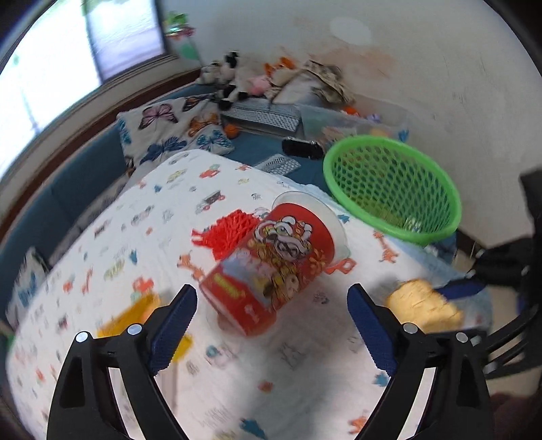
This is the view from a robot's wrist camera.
breadth of the red printed snack canister: 2.4 inches
the basket distance from viewpoint: 17.1 inches
